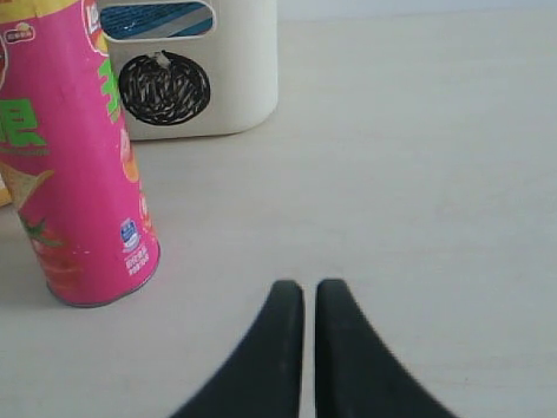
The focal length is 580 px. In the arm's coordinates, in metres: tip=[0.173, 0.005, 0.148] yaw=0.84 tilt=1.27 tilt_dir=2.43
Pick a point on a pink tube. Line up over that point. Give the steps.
Pink tube: pixel (52, 113)
Where the gripper would land: below the picture
Error right in the picture ≈ -0.118 m
Error up in the picture ≈ 0.145 m
Picture right, in the arm's axes = (cos(yaw), sin(yaw)) = (cos(0.84), sin(0.84)) = (0.667, 0.745)
Picture up, in the arm's axes = (-sin(yaw), cos(yaw)) = (-0.745, 0.667)
Move = error right · picture right + error up · picture up = -0.118 · (0.667, 0.745) + 0.145 · (-0.745, 0.667) = (-0.187, 0.009) m
New position = tip + move = (0.173, 0.005) + (-0.187, 0.009) = (-0.014, 0.014) m
Length of the move = √((-0.187)² + 0.009²) = 0.187 m
Lined up already (within 0.02 m)? 0.187 ≥ 0.02, so no
